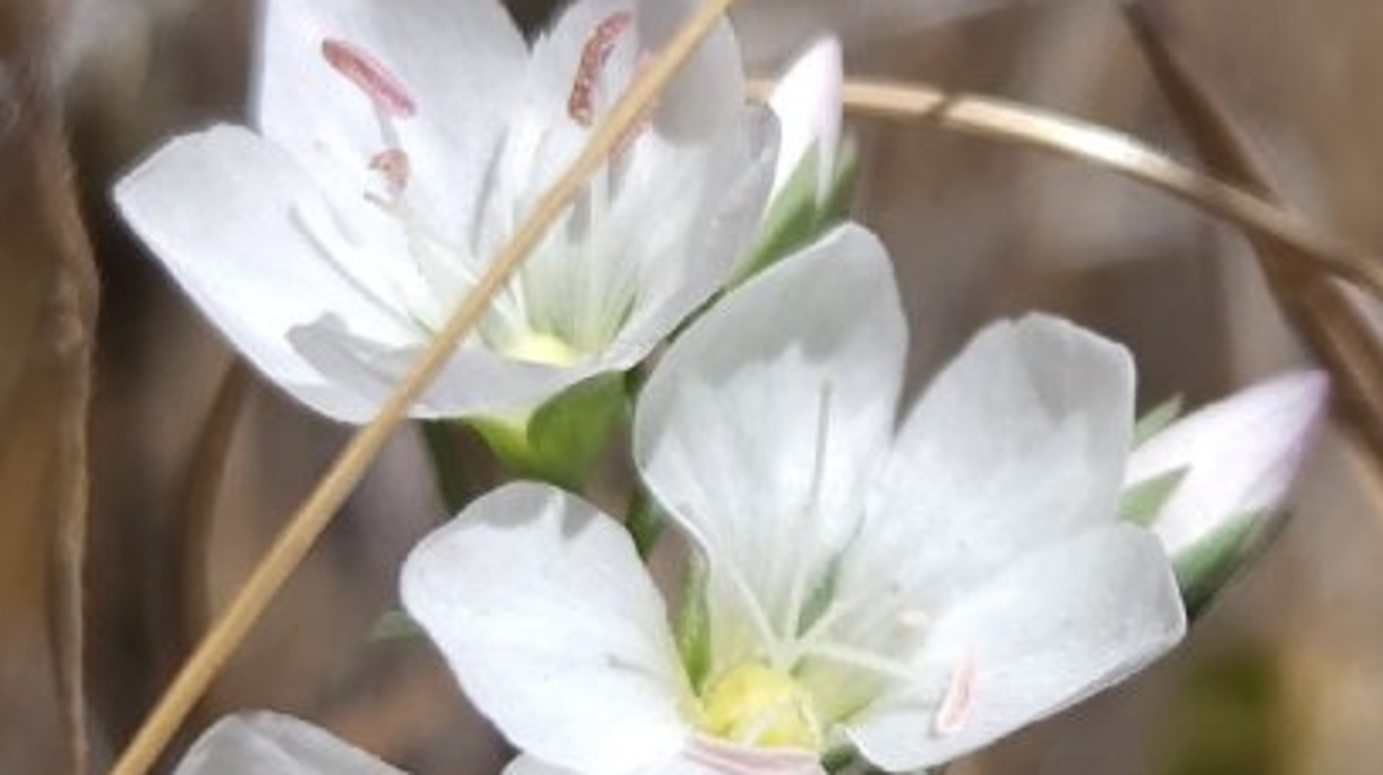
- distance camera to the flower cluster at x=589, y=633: 12.1 cm
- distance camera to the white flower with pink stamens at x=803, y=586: 12.7 cm
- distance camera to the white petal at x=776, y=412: 12.4 cm
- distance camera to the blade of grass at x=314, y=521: 11.7 cm
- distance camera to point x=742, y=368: 12.2 cm
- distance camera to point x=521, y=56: 13.1 cm
